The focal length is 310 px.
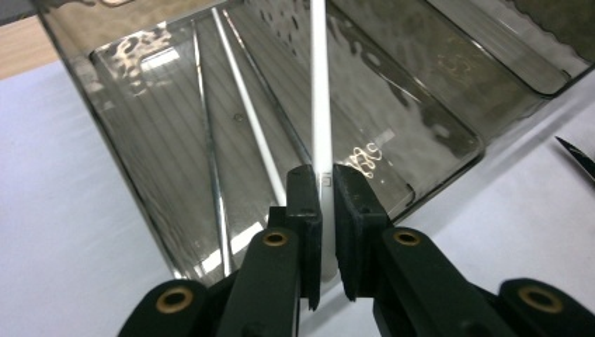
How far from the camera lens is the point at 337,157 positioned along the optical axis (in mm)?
228

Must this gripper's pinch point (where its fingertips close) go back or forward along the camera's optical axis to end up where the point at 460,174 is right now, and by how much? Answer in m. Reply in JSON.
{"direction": "forward", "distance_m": 0.031}

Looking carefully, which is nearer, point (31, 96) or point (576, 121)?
point (31, 96)

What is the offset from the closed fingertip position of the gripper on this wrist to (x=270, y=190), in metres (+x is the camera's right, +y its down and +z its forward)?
(-0.029, 0.008, 0.099)

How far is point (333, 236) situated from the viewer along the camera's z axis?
9.1cm

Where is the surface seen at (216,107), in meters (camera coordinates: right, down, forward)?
(-0.064, -0.048, 0.241)

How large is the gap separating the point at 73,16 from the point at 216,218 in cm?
20.0

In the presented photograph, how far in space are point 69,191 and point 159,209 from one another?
2.54 inches

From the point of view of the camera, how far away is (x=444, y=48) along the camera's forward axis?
0.199 meters

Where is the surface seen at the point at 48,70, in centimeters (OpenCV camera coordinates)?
(-20.5, -8.1, 24.9)

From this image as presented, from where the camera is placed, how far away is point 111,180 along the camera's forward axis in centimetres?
21.1

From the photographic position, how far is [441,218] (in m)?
0.214

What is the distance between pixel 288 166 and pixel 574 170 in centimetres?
22.4

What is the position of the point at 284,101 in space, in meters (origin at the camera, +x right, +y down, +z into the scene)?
(-0.011, -0.054, 0.246)

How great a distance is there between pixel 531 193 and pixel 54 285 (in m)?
0.329

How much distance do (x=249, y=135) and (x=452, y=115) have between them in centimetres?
13.9

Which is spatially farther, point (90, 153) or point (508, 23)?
point (508, 23)

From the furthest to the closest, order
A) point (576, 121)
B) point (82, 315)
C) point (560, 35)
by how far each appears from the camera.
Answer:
point (560, 35) → point (576, 121) → point (82, 315)

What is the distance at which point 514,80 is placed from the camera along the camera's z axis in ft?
0.563

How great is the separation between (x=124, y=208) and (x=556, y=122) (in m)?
0.346

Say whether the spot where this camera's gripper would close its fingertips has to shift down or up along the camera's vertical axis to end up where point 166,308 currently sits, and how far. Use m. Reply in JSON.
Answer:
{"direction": "down", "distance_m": 0.017}

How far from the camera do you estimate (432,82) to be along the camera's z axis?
0.221 metres

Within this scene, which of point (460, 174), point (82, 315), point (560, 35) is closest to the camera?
point (460, 174)

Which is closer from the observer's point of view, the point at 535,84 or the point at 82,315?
the point at 82,315

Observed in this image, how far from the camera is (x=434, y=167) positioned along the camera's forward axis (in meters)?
0.191

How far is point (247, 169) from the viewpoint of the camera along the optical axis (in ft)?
0.718

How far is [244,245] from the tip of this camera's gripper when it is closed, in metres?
0.102
